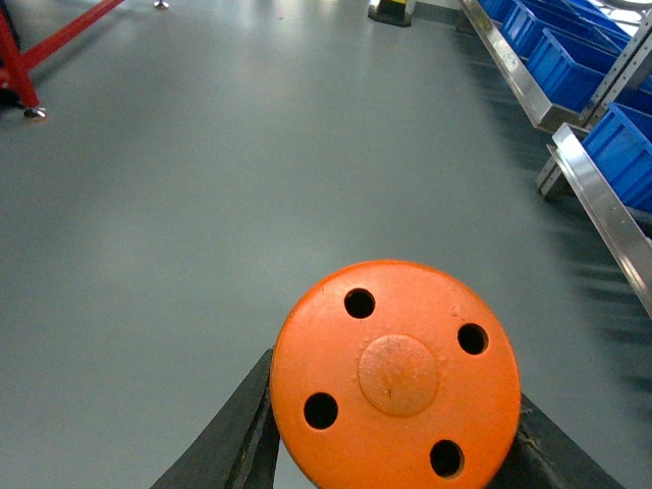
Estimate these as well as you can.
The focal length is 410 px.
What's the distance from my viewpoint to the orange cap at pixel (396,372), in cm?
Approx. 7.1 cm
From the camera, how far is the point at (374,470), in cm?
Approx. 6.7 cm
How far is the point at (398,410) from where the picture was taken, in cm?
Approx. 7.0 cm
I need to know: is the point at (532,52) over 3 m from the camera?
No
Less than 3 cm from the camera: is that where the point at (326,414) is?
No
